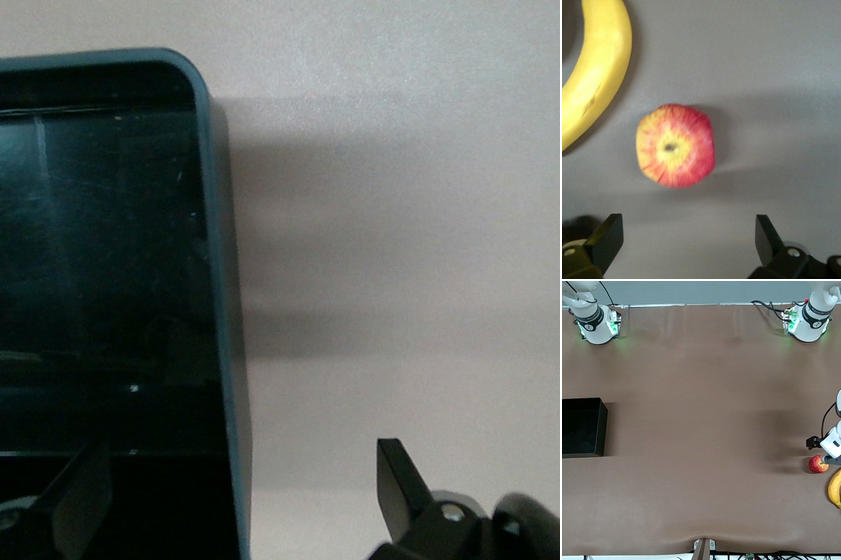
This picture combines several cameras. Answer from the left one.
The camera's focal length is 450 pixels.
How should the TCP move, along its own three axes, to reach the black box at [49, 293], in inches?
It's 4.8 in to the left, 1.6 in up and 4.4 in forward.
